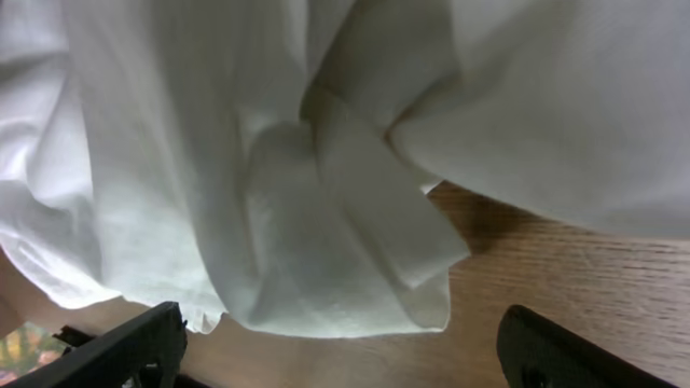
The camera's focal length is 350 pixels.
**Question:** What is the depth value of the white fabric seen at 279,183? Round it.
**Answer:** Approximately 9 centimetres

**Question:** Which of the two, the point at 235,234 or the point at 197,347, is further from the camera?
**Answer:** The point at 197,347

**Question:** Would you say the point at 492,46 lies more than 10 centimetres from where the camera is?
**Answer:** No

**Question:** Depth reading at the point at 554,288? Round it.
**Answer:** Approximately 11 centimetres

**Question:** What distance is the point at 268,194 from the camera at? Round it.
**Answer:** Approximately 9 centimetres

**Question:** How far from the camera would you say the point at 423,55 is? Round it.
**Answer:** Approximately 8 centimetres

